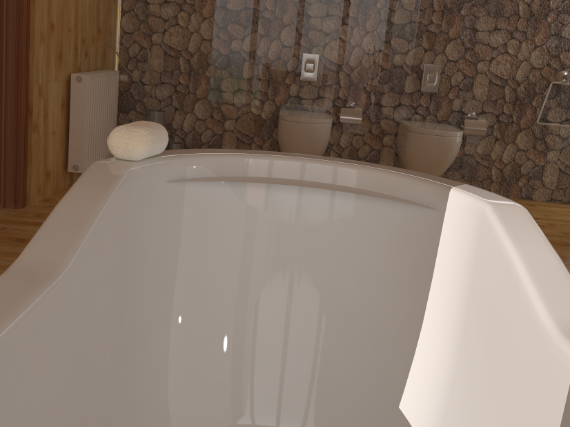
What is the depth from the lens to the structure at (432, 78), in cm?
444.4
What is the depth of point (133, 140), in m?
1.288
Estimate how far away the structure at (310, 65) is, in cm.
450.3
